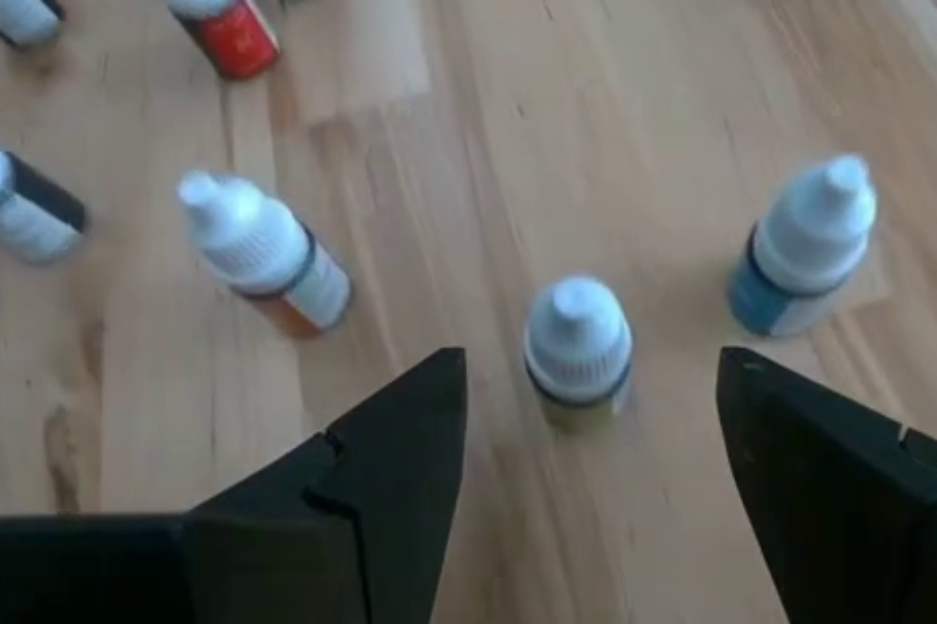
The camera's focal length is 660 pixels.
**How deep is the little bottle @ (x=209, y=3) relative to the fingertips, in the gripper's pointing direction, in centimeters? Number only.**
7.2

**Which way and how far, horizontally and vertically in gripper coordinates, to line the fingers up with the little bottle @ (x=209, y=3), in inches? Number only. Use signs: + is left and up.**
(3.4, 2.3)

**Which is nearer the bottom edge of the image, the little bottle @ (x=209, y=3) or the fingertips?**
the fingertips

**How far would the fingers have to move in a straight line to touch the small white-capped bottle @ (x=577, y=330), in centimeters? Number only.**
1.6

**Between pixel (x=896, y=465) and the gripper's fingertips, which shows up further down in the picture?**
pixel (x=896, y=465)

